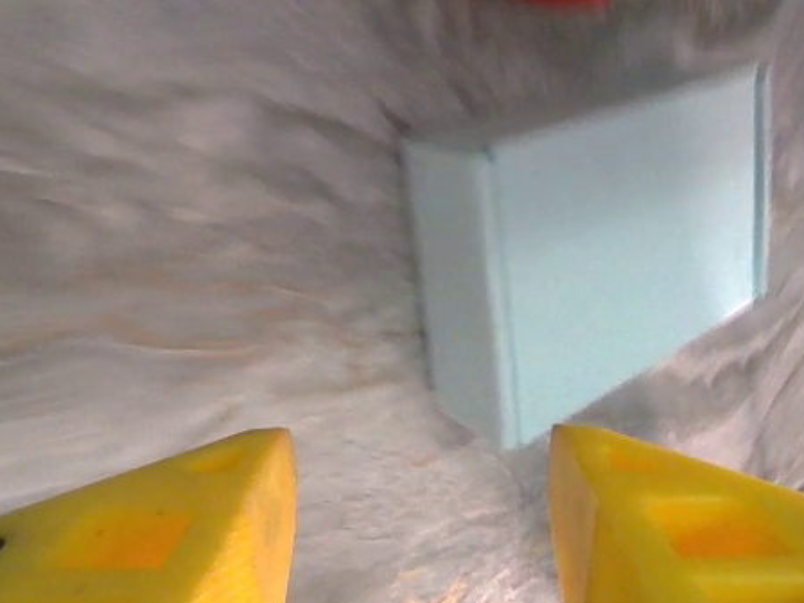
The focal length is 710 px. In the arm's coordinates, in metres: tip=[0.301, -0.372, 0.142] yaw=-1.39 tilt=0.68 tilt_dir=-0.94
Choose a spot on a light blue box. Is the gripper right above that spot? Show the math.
Light blue box: at (616, 235)
Where the gripper would land: (150, 266)
Error right in the image ≈ 0.144 m
Error up in the image ≈ -0.003 m
Image right, in the arm's axes = (cos(yaw), sin(yaw)) = (cos(-1.39), sin(-1.39)) = (0.180, -0.984)
Image up, in the arm's axes = (-sin(yaw), cos(yaw)) = (0.984, 0.180)
Move = error right * image right + error up * image up = 0.144 * (0.180, -0.984) + (-0.003) * (0.984, 0.180) = (0.023, -0.142) m
Goal = tip + move = (0.301, -0.372) + (0.023, -0.142) = (0.324, -0.514) m
Distance to move = sqrt(0.023^2 + (-0.142)^2) = 0.144 m
Lined up (within 0.02 m)? 0.144 >= 0.02, so no
